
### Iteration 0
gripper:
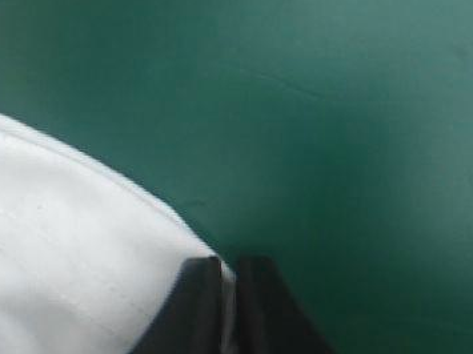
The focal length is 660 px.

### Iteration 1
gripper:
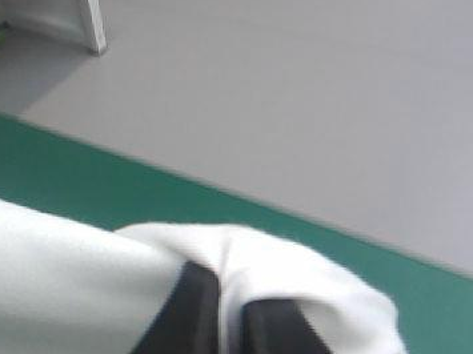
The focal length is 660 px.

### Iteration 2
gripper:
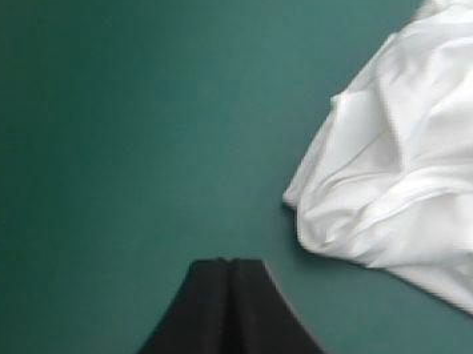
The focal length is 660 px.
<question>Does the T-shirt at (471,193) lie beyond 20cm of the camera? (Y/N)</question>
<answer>Y</answer>
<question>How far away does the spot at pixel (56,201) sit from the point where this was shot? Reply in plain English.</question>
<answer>Maybe 41.9cm.</answer>
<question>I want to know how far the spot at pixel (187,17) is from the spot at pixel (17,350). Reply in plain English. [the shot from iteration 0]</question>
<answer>roughly 6.8cm</answer>
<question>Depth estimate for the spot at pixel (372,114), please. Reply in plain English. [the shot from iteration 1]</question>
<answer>I'd estimate 177.8cm.</answer>
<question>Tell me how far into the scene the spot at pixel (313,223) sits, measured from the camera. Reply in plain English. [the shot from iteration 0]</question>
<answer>Depth: 11.7cm.</answer>
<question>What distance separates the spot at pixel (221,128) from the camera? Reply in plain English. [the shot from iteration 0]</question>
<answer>Roughly 11.7cm from the viewpoint.</answer>
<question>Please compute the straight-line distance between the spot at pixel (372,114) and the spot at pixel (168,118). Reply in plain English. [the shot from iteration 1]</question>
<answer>About 56.3cm, straight-line.</answer>
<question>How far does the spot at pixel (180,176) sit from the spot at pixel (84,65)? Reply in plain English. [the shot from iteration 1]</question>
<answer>It comes to 149.7cm.</answer>
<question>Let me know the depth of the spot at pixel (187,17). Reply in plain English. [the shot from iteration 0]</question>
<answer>Maybe 11.6cm.</answer>
